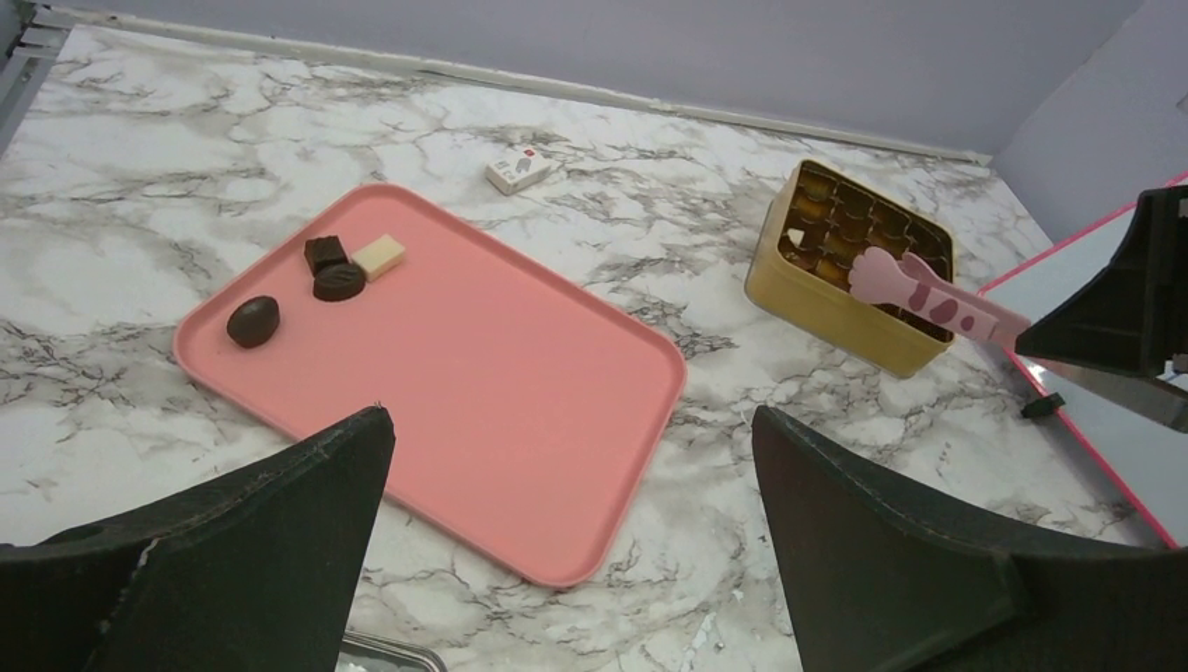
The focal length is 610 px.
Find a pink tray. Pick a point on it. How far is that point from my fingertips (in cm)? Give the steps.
Where the fingertips would meet: at (570, 420), depth ≈ 14.9 cm
Pink tray: at (526, 381), depth ≈ 44.2 cm
Forward = object depth - fingertip depth = 44.2 - 14.9 = 29.3 cm
Right of the fingertips ≈ -4.6 cm
Down from the fingertips ≈ 0.9 cm
Total distance = sqrt(forward^2 + right^2 + down^2) = sqrt(29.3^2 + (-4.6)^2 + 0.9^2) = 29.7 cm
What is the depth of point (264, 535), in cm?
9.0
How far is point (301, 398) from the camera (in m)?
0.386
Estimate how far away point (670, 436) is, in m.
0.455
